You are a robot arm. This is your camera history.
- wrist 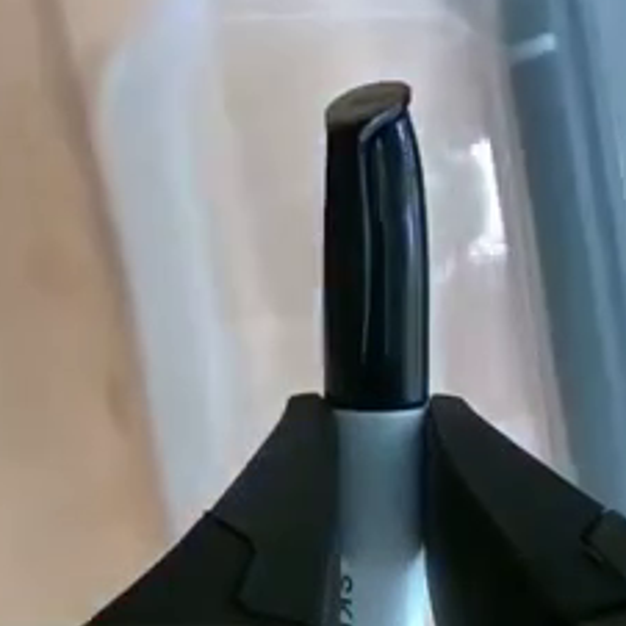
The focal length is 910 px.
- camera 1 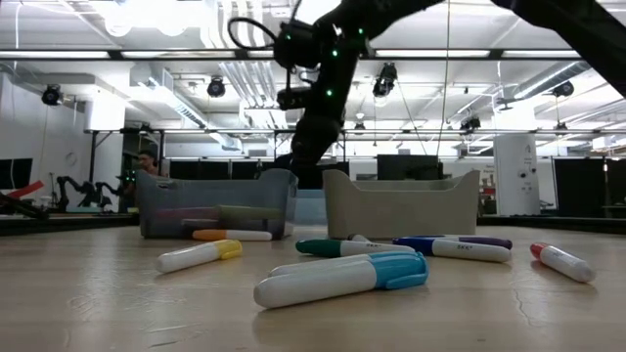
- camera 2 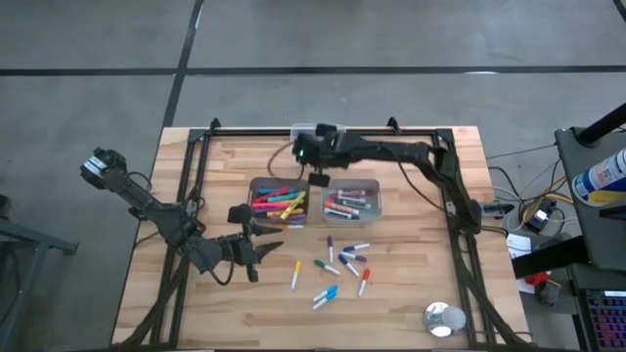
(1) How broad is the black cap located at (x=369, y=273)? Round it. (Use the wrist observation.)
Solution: 1cm
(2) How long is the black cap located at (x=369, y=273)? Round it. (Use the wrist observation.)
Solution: 4cm
